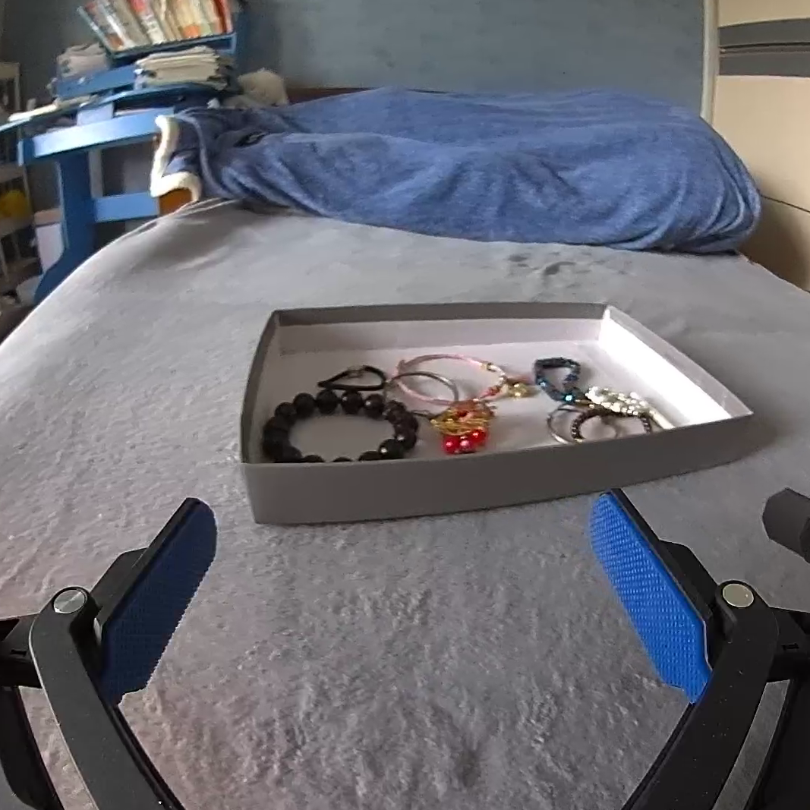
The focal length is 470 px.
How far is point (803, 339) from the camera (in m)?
0.470
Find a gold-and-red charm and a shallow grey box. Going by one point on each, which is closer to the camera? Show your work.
Gold-and-red charm: at (461, 424), depth ~ 25.7 cm
Shallow grey box: at (305, 345), depth ~ 35.9 cm
Comparison: 25.7 < 35.9
Closer to the camera: gold-and-red charm
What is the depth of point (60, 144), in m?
1.070
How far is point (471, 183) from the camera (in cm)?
89.2
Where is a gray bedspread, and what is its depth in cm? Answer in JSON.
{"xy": [449, 682], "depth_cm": 13.7}
